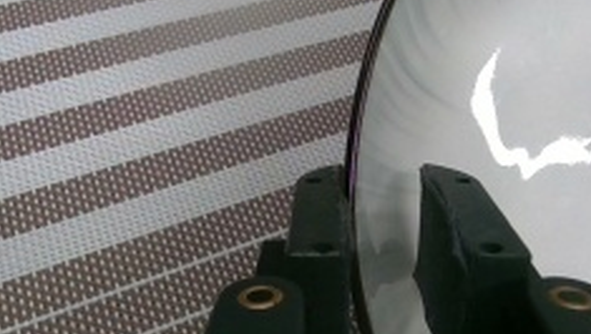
### Estimate depth: pixel column 247, row 257. Answer in a sentence.
The distance from the camera to pixel column 247, row 257 is 14.2 cm.

### Estimate how far from the lens pixel column 549, row 11 is. Answer in a sentence.
Pixel column 549, row 11 is at a depth of 12.3 cm.

### Please report the distance between the lens and pixel column 124, row 36. Answer in a sentence.
The camera sees pixel column 124, row 36 at a depth of 17.4 cm.

### Nearer to camera: pixel column 365, row 169, or pixel column 66, row 28? Answer in a sentence.
Of pixel column 365, row 169 and pixel column 66, row 28, the lower depth value goes to pixel column 365, row 169.

### How far from the camera would you say pixel column 567, row 244 is? Answer in a sentence.
The depth of pixel column 567, row 244 is 12.9 cm.

### Would pixel column 567, row 192 be more than 6 cm from the camera in this shot?
Yep.

